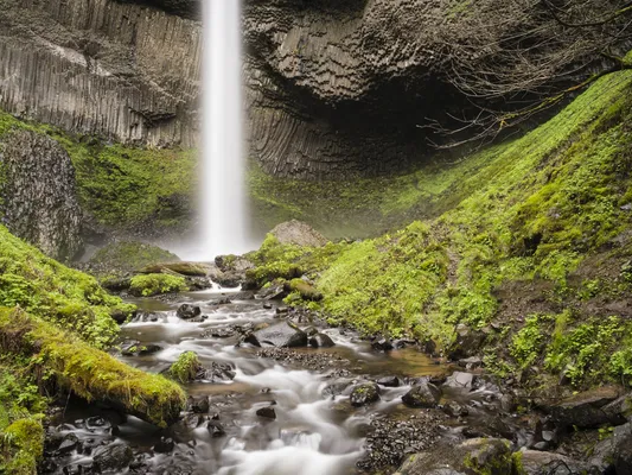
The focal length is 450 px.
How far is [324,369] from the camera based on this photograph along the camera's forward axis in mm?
6293

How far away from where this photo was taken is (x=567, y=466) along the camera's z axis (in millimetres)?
3277

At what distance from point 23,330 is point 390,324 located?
549 centimetres

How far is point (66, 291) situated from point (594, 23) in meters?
8.18

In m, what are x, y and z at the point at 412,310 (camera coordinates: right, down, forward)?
(1.69, 1.28, 7.85)

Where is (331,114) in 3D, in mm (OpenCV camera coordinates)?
(963, -7633, 27733)

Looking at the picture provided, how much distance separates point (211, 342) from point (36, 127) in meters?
20.8

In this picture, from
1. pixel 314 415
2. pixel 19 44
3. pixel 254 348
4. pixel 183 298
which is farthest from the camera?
pixel 19 44

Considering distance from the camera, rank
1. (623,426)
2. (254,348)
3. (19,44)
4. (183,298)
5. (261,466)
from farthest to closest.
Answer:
(19,44) → (183,298) → (254,348) → (261,466) → (623,426)

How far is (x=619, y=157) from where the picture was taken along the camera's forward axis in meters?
6.43

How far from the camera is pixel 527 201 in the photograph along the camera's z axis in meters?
8.00

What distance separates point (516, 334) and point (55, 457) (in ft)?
17.1

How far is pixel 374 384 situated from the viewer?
5.55 meters

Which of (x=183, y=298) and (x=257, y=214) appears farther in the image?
(x=257, y=214)

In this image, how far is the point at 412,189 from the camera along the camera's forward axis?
26.9 meters

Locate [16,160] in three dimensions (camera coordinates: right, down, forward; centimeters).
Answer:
(-1151, -293, 1713)

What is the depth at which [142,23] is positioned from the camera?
90.6 feet

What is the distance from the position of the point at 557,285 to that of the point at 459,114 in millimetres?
22085

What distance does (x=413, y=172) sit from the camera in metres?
28.3

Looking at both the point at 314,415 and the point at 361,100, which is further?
the point at 361,100

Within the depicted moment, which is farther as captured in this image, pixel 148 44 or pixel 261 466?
pixel 148 44

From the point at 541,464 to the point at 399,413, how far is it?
1.70 m

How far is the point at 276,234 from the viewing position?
19534 mm
